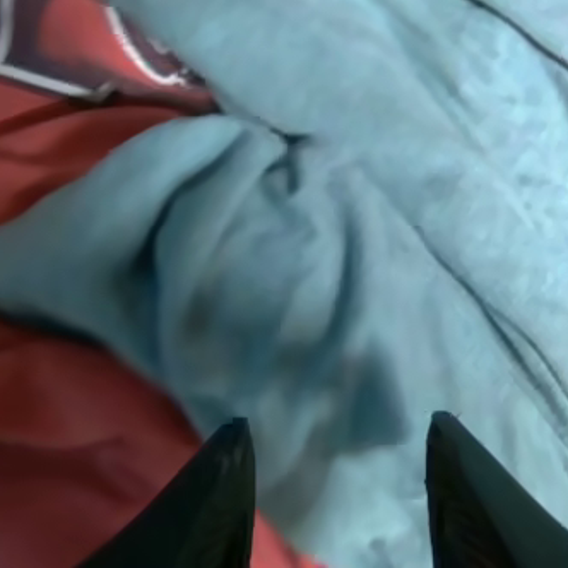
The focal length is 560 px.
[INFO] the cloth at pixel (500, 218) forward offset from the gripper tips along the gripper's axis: 6 centimeters
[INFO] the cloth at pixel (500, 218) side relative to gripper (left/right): Right
